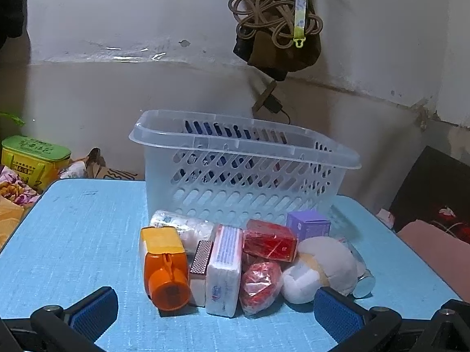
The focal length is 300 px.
Does the white packet measure narrower than 1 cm? (Y/N) N
How must the orange bottle at (165, 272) translate in the camera frame (left/right, up/down, forward/back) to arrive where the matchbox at (200, 267) is? (in cm) Right by 2.8 cm, up by 0.1 cm, forward by 1.5 cm
